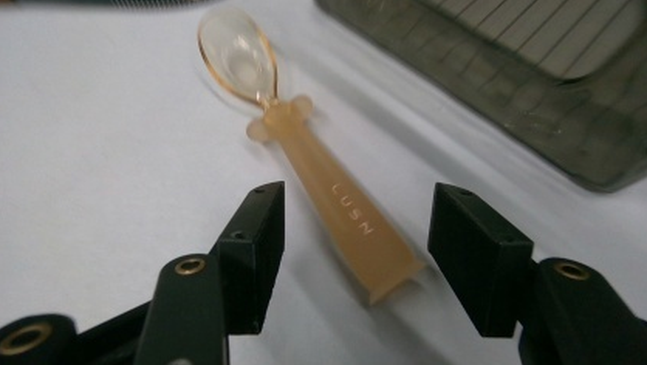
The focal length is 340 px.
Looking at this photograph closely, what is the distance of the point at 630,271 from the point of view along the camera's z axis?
10.4 centimetres

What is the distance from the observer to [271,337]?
10.3 centimetres

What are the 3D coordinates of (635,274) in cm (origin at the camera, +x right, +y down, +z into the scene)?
(9.8, 2.9, 10.4)

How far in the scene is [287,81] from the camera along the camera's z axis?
0.144m

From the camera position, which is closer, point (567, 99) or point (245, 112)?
point (567, 99)

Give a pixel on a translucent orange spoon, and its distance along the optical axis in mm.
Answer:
[338, 198], 117 mm

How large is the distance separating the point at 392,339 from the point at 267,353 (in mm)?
38

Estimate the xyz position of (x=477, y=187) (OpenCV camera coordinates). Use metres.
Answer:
(0.055, 0.002, 0.120)

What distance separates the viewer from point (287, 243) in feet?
0.376

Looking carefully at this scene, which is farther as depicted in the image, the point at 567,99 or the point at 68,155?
the point at 68,155

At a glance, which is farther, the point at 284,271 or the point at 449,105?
the point at 449,105

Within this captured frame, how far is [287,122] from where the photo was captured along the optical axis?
0.133 metres

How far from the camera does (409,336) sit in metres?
0.101

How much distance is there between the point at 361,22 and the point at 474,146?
0.232ft

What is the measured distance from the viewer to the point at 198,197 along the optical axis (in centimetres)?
12.3

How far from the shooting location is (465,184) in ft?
0.398

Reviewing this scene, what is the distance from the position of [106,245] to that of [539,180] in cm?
15.5

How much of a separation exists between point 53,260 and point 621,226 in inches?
7.60
